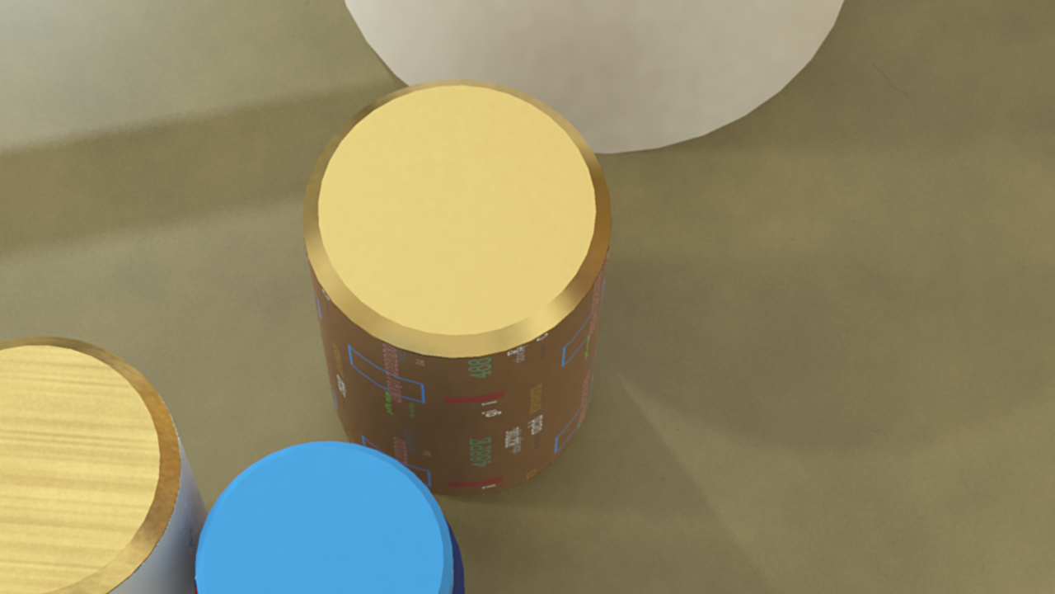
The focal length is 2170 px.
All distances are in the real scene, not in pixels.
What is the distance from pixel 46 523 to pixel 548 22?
196 millimetres

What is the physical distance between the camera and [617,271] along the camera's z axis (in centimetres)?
63.2

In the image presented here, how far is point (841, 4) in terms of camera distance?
65.9cm

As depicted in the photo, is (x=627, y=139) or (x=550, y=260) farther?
(x=627, y=139)

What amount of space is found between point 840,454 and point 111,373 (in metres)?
0.221

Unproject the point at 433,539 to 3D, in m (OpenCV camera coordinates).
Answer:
(-0.021, 0.053, 0.478)

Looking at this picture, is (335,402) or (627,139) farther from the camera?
(627,139)

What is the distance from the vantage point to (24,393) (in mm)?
483

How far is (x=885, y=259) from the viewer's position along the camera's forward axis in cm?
63.5

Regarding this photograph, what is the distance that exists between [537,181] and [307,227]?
0.184 feet

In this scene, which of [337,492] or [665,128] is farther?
[665,128]

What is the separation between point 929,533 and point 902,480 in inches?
0.65

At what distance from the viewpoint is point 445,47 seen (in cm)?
61.4

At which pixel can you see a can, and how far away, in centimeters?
[459, 280], 50.9 centimeters

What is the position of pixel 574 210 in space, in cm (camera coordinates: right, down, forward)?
(1.1, -2.0, 51.7)

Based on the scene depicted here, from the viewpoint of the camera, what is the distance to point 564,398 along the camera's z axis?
1.848 ft

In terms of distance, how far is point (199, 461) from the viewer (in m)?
0.606

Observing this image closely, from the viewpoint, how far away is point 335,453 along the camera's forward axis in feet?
1.594
